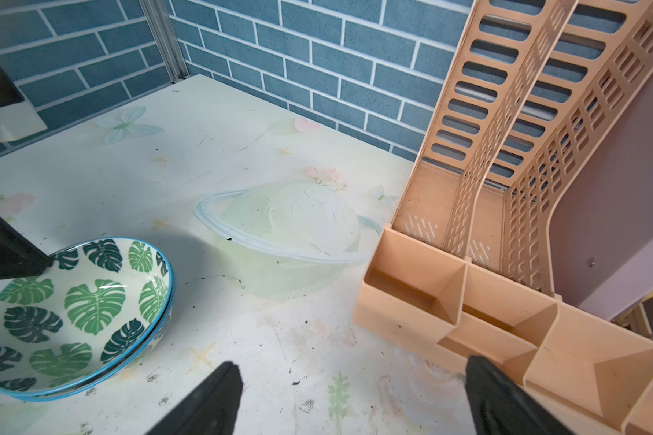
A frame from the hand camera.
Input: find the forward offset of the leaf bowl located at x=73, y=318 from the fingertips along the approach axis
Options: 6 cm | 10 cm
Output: 10 cm
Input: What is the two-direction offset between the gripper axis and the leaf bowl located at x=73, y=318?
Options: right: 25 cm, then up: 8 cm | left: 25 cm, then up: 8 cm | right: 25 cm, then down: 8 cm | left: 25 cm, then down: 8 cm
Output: left: 25 cm, then down: 8 cm
